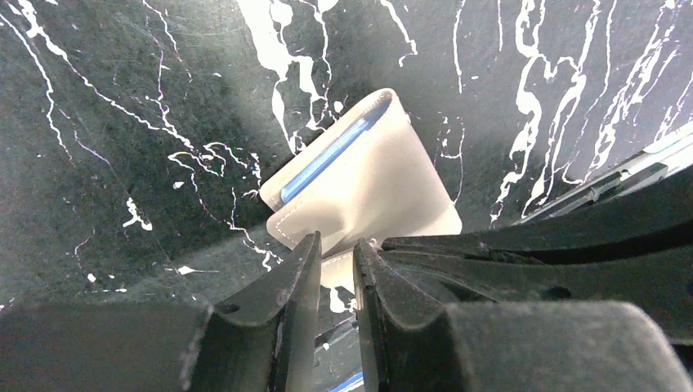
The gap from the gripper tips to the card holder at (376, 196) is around 2.7 cm.
